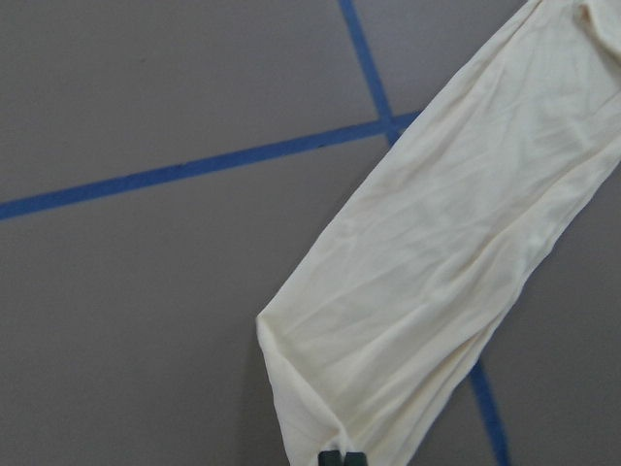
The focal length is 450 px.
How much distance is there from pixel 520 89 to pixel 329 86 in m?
0.135

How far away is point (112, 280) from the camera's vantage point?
24.8 centimetres

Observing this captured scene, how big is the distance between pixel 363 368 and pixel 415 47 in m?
0.222

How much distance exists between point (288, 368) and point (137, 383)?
0.262 feet

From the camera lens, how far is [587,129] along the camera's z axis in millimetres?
312

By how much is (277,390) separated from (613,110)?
0.990 feet

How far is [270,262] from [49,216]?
127 millimetres

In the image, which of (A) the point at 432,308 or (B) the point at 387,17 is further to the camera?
(B) the point at 387,17

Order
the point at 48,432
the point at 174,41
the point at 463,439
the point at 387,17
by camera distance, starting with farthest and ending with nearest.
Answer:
the point at 387,17 > the point at 174,41 > the point at 463,439 > the point at 48,432

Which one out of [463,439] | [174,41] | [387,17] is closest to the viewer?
[463,439]

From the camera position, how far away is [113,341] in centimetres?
24.0

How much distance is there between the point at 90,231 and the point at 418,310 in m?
0.191

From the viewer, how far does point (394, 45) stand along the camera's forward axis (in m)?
0.316

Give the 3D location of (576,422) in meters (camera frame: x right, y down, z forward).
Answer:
(0.151, 0.106, 0.255)

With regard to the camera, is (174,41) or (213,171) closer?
(213,171)

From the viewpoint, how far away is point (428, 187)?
0.282 meters

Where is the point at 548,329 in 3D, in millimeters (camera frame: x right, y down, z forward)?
(142, 56, 269)

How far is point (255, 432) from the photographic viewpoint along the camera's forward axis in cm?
23.3

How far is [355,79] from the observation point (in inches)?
11.98

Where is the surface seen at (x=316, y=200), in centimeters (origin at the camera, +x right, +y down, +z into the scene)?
(0.4, -2.2, 27.6)

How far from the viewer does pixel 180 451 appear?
0.227 metres

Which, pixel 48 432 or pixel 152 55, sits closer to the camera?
pixel 48 432

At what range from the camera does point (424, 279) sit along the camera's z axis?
26.4cm
